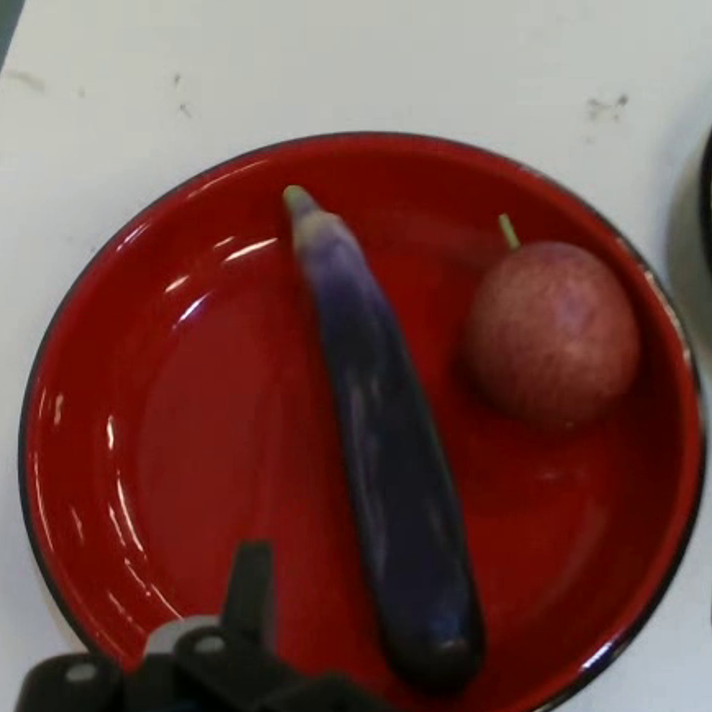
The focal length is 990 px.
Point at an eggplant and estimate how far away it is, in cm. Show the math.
Position in the image: (399, 479)
Endpoints: (344, 223), (445, 691)
Apparent span = sqrt((445 - 344)^2 + (691 - 223)^2) = 479 px
Physical span: about 17.8 cm
Distance from the camera = focal length * physical span / apparent span = 990 * 17.8 / 479 = 36.8 cm
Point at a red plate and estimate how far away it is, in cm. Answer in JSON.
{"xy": [181, 438], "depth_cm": 39.4}
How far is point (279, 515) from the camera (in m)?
0.376
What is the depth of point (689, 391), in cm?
34.1
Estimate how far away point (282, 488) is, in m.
0.380
